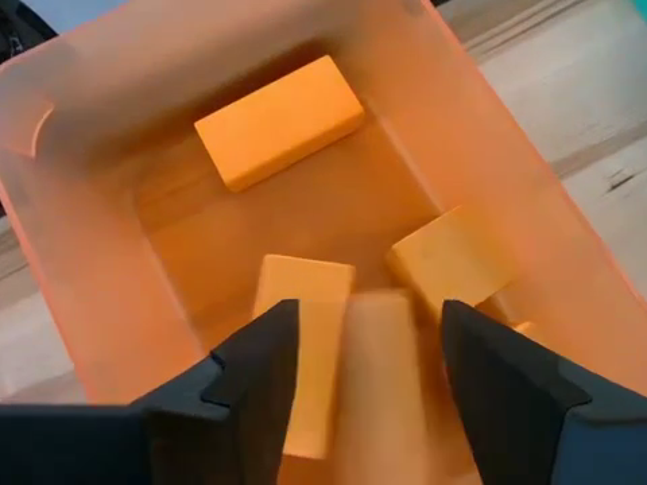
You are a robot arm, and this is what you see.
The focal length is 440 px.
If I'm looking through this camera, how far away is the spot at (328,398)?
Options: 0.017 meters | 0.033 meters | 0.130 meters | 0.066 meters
0.130 meters
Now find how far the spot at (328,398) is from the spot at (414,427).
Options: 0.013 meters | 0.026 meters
0.026 meters
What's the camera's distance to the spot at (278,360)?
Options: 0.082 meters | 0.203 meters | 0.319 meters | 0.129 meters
0.082 meters
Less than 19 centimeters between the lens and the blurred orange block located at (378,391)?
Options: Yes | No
Yes
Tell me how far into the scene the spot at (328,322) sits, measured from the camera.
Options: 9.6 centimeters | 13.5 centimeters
13.5 centimeters
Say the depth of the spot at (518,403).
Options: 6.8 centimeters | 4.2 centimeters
6.8 centimeters
